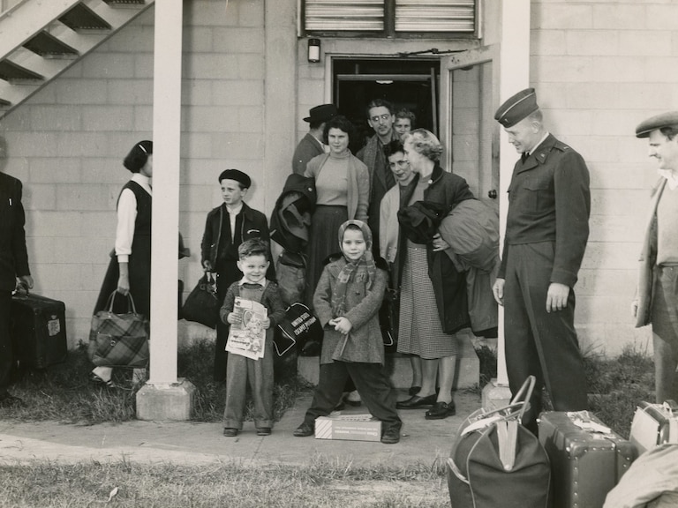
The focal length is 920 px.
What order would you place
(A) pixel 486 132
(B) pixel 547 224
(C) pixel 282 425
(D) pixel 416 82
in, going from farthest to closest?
(D) pixel 416 82 → (A) pixel 486 132 → (C) pixel 282 425 → (B) pixel 547 224

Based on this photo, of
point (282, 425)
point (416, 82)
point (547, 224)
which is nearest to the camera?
point (547, 224)

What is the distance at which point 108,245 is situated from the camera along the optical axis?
26.9 feet

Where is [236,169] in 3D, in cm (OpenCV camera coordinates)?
(-84, -69, 754)

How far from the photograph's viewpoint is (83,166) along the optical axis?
818 cm

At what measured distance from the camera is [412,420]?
21.1ft

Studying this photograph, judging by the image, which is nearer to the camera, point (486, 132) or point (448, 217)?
point (448, 217)

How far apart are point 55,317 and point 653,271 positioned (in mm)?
4615

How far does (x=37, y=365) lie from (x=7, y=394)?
40cm

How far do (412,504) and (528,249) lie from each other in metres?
1.55

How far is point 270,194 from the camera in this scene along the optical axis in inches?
313

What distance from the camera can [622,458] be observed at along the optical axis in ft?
12.3

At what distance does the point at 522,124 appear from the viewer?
513 cm

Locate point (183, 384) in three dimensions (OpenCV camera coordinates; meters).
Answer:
(-1.09, 0.91, 6.44)

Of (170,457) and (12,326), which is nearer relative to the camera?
(170,457)

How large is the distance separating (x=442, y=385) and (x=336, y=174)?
1729mm

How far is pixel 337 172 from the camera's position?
6852 millimetres

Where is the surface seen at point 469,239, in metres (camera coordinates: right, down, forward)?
(0.90, -0.10, 6.35)

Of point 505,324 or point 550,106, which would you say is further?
point 550,106

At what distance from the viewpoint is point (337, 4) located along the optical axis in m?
8.13

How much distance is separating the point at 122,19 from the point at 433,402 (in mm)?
4199

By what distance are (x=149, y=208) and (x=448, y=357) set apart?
8.14 feet

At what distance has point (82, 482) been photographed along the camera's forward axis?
487 cm
